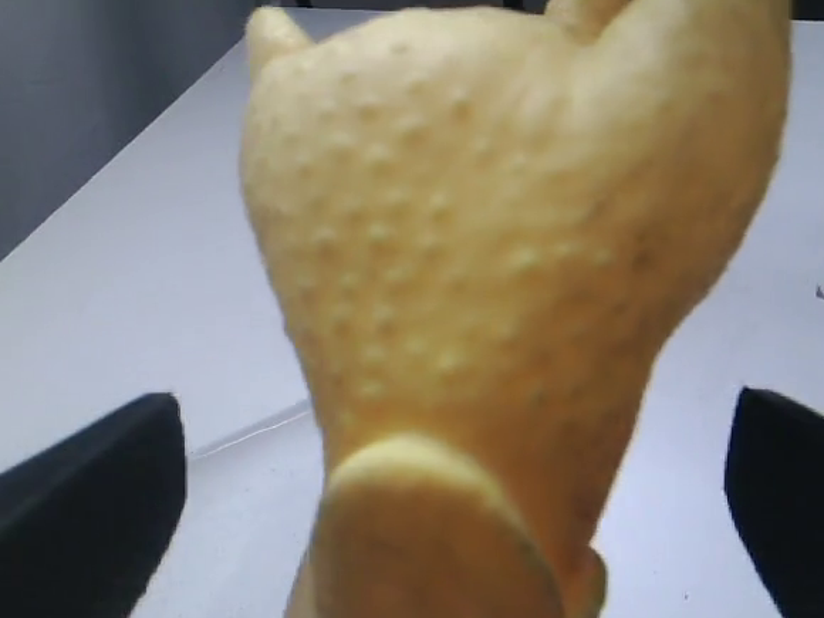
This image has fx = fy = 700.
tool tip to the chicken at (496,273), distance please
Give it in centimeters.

5.3 centimeters

